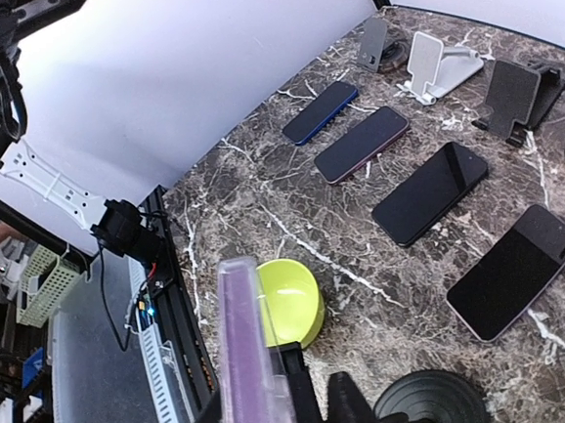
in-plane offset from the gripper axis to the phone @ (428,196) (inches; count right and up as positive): 6.5, -1.9
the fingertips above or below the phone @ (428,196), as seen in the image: below
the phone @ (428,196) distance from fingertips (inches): 12.9
